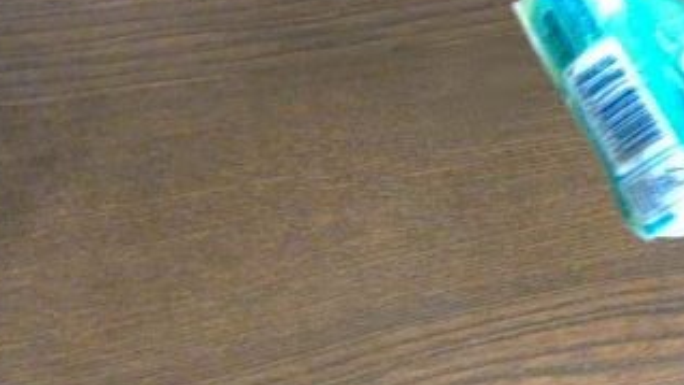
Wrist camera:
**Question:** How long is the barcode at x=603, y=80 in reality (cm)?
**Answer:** roughly 3 centimetres

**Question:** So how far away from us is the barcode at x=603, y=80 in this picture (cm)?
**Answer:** roughly 19 centimetres

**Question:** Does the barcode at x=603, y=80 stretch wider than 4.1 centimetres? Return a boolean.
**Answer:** false

